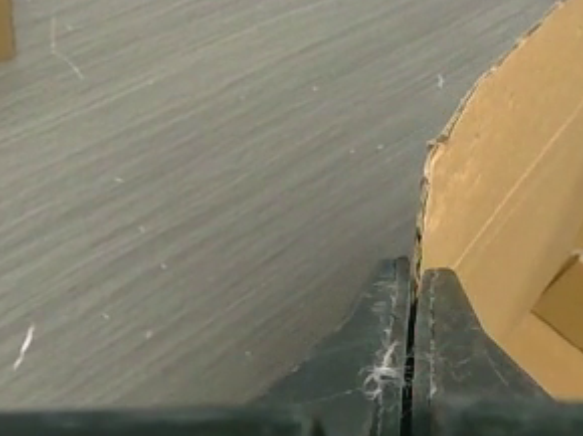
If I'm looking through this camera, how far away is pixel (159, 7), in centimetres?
57.0 centimetres
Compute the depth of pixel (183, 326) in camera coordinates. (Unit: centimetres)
45.2 centimetres
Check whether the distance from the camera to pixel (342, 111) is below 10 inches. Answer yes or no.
No
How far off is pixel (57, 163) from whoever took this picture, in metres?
0.490 metres
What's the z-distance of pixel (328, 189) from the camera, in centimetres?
51.9 centimetres
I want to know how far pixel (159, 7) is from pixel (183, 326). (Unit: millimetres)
243 millimetres
